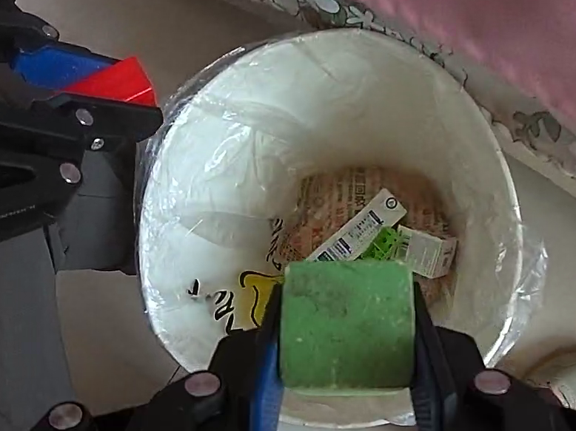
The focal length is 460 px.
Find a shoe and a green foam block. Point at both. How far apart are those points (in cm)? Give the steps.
Shoe: pixel (573, 374), depth ≈ 42.9 cm
Green foam block: pixel (347, 320), depth ≈ 9.6 cm
Gap in the image plane ≈ 30.8 cm
Depth gap = 42.9 − 9.6 = 33.3 cm
Total distance = √(gap in the image plane² + depth gap²) = √(30.8² + 33.3²) = 45.4 cm
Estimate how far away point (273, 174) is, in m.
0.426
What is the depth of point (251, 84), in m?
0.312
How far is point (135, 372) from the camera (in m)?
0.574
